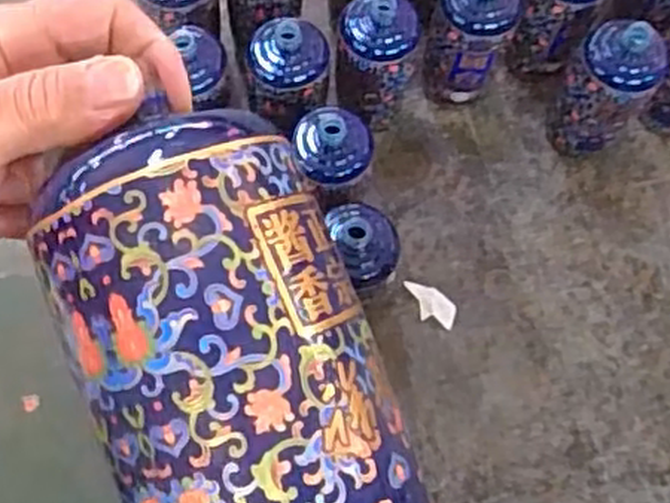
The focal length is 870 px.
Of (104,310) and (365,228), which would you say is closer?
(104,310)

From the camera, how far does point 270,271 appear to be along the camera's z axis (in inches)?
8.88

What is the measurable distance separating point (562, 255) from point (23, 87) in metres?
0.790

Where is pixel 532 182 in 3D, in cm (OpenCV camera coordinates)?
(21.7, -7.7, 98.3)

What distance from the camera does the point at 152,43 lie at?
265 millimetres

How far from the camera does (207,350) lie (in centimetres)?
21.7

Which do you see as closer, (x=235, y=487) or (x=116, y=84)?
(x=235, y=487)

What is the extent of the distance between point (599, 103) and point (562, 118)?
47 mm

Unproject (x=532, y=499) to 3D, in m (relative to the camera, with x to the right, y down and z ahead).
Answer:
(0.190, 0.239, 0.867)

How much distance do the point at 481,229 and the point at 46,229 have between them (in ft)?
2.529

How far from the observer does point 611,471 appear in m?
0.880

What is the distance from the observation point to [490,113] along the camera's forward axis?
101.2 centimetres

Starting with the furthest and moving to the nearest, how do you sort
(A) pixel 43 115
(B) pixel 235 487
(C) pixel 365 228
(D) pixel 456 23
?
(D) pixel 456 23 → (C) pixel 365 228 → (A) pixel 43 115 → (B) pixel 235 487

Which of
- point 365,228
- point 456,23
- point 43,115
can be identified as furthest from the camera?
point 456,23

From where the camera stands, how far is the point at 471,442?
87.8cm

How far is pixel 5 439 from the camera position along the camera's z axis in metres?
0.933

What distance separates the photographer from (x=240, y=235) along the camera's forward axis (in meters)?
0.225

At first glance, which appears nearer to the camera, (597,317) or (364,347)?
(364,347)

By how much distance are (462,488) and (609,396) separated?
17.9cm

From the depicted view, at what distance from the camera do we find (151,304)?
21.8 centimetres

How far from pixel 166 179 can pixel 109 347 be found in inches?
1.81

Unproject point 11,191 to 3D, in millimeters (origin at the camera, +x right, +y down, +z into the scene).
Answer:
(-103, -19, 272)

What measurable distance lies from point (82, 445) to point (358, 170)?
428mm
